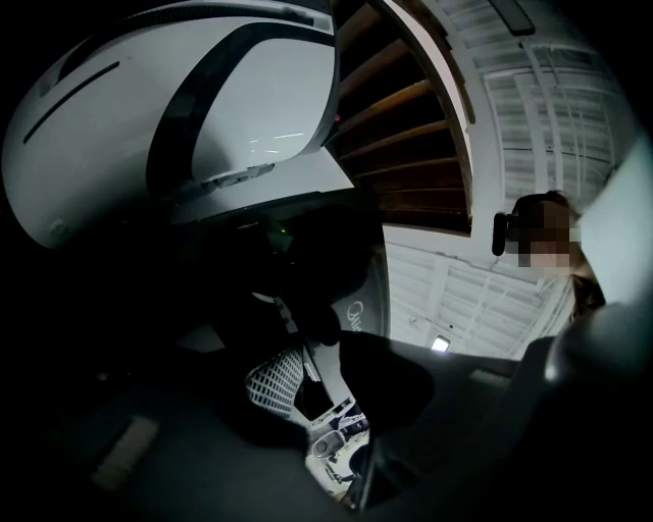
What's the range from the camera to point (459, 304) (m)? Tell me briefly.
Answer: Looks like 1.66 m.
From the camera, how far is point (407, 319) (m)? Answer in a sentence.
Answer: It's roughly 2.63 m from the lens.
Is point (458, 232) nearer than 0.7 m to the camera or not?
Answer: nope
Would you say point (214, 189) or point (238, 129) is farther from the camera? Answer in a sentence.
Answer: Point (214, 189) is more distant.
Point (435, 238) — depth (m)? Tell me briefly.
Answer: Maybe 1.46 m.
